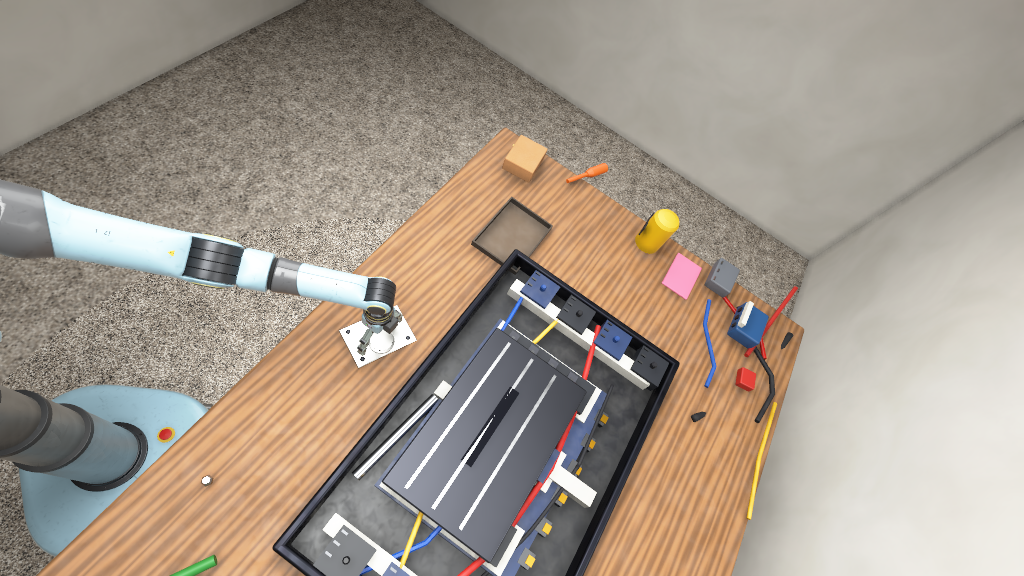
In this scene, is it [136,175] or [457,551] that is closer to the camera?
[457,551]

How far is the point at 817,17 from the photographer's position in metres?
2.108

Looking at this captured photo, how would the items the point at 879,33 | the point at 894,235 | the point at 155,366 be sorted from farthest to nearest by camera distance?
the point at 894,235 > the point at 879,33 > the point at 155,366

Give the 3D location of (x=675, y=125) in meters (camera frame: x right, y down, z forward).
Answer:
(0.953, -0.947, 2.813)

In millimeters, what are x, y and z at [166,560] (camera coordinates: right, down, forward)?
(-703, 555, 982)

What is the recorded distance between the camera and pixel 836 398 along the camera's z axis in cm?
193.0

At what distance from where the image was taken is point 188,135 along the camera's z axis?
230.0 cm

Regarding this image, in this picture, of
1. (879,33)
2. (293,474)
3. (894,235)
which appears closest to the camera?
(293,474)

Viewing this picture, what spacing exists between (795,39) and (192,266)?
2.549 metres

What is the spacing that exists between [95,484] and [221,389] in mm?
491

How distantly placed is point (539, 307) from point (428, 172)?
1.417m

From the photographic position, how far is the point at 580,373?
4.587ft

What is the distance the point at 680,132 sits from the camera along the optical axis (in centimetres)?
282.7

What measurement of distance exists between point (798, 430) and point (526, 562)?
1477 mm

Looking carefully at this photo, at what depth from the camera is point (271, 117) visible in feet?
8.090

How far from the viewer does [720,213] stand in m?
2.955

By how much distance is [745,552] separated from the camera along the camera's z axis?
1841 millimetres

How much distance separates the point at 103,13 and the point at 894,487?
3.425 m

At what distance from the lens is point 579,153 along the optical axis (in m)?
2.894

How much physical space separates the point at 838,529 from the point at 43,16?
340.5 centimetres

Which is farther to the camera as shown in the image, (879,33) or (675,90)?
(675,90)

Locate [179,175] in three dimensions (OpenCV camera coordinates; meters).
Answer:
(-1.512, -0.512, 2.195)

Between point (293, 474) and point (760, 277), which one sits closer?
point (293, 474)
